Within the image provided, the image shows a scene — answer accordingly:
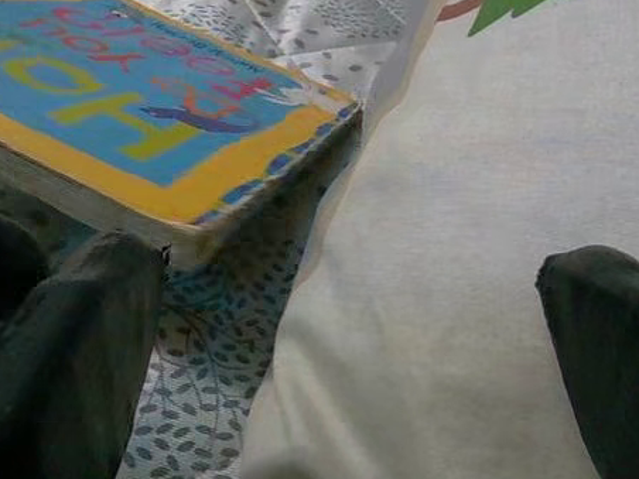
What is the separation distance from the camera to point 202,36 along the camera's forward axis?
0.311 meters

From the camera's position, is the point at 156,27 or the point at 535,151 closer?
the point at 535,151

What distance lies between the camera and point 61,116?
0.599 feet

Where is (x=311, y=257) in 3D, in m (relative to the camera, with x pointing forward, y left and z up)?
(0.167, 0.002, -0.005)

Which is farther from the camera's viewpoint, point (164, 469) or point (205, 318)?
point (205, 318)

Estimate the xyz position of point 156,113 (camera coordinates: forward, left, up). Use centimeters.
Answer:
(20.8, 5.9, 4.6)

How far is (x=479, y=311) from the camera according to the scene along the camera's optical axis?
11.5 cm

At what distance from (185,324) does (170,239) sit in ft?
0.172

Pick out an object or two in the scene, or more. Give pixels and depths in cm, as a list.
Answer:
- pillow [535, 157]: 12.3 cm

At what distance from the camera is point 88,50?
0.240 metres

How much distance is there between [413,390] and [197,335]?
9.6 centimetres

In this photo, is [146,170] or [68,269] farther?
[146,170]

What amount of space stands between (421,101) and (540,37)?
0.032 m

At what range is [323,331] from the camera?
0.145 meters

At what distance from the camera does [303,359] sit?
15.1cm

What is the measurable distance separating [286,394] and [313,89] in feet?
0.604

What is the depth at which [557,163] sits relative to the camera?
119mm

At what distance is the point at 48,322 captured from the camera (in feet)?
0.212
